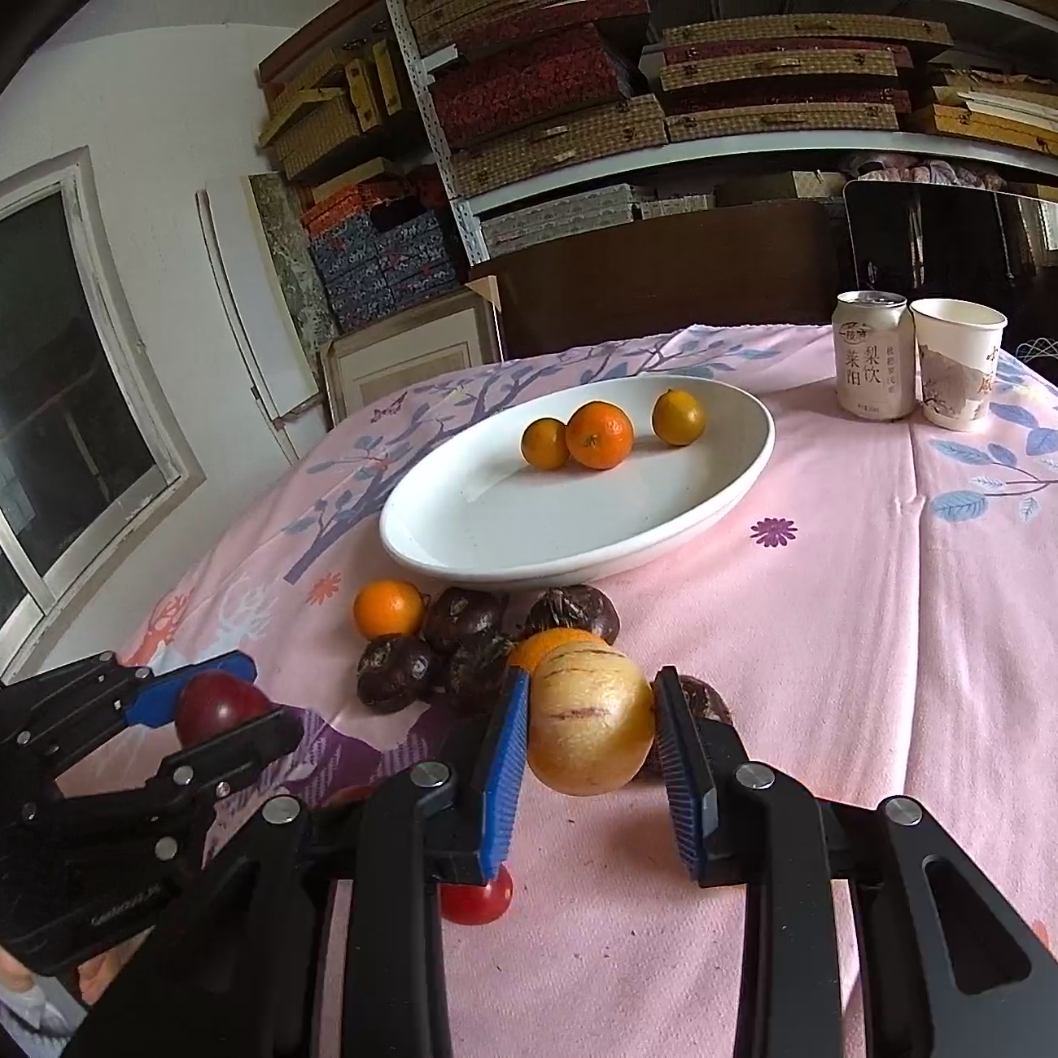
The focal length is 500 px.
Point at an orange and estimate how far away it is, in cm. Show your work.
Location: (597, 431)
Endpoints: (599, 401), (599, 469)
Apparent size = 469 - 401 = 68 px
Real size ≈ 4.5 cm
Depth = focal length · real size / apparent size = 500 · 4.5 / 68 = 33.1 cm
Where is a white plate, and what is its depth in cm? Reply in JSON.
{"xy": [470, 516], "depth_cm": 33.5}
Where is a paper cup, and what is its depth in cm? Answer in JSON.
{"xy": [959, 336], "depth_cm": 23.5}
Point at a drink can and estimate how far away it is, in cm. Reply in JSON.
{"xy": [873, 321], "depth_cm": 27.6}
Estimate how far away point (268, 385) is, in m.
1.22
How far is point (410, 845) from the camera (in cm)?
6.1
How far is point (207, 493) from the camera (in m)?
1.07
